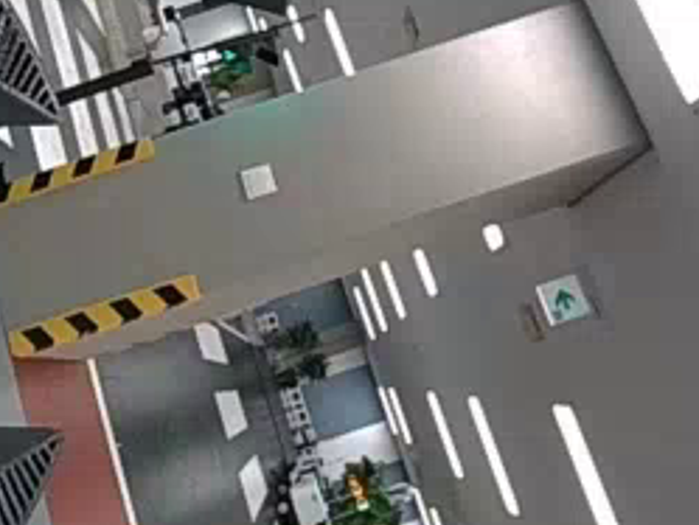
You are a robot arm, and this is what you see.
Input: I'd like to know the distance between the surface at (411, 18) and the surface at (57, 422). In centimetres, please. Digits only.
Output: 379
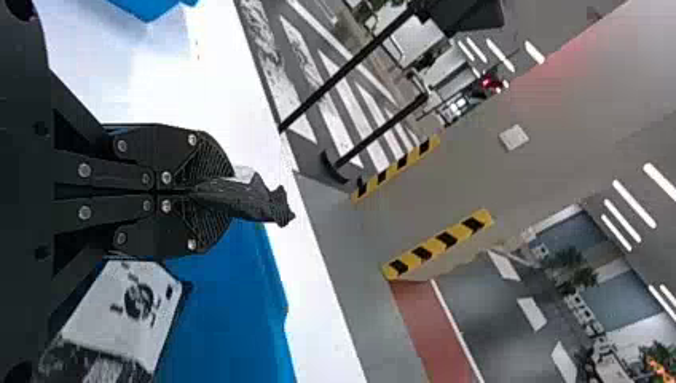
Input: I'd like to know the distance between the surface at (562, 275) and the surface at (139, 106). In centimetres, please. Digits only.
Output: 1348
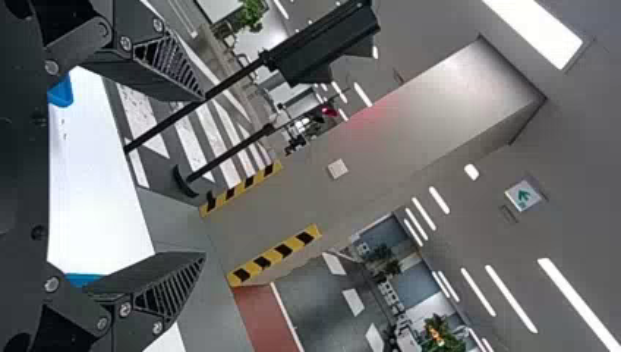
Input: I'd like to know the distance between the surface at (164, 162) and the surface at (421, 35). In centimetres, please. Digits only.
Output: 289
